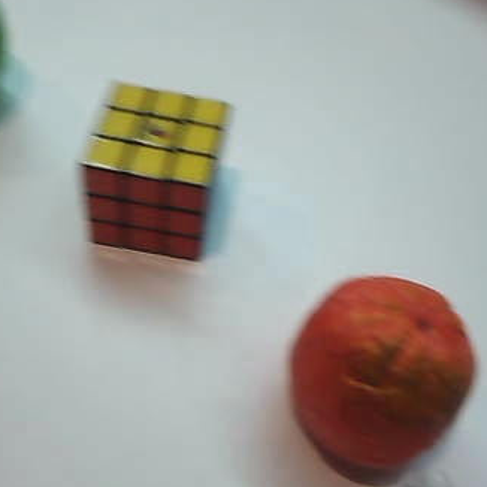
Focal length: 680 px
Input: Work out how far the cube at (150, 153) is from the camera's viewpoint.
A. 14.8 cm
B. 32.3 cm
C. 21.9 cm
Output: B
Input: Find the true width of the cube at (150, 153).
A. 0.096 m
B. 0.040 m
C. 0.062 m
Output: C
